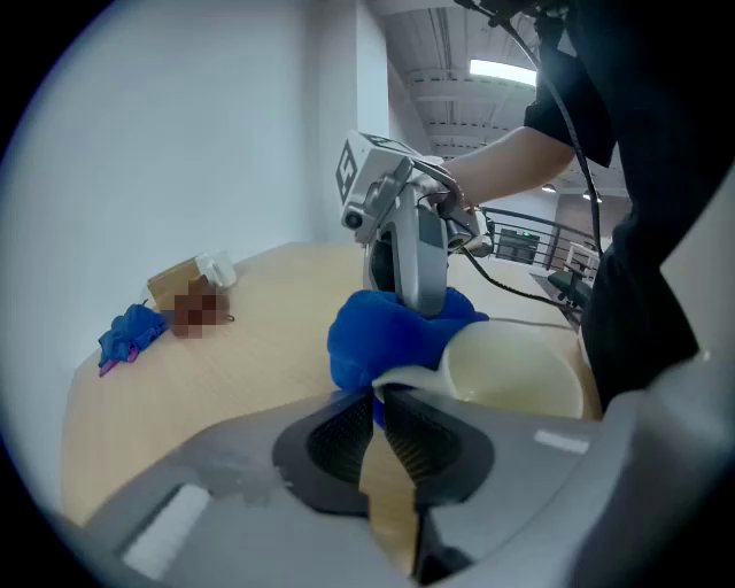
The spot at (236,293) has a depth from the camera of 36.1 cm.
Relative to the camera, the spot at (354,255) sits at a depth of 57.3 cm.
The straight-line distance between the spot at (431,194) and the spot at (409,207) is 4.1 cm.
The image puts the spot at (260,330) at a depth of 25.1 cm.
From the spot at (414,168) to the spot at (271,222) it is 79.4 cm.
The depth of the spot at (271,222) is 69.6 cm.
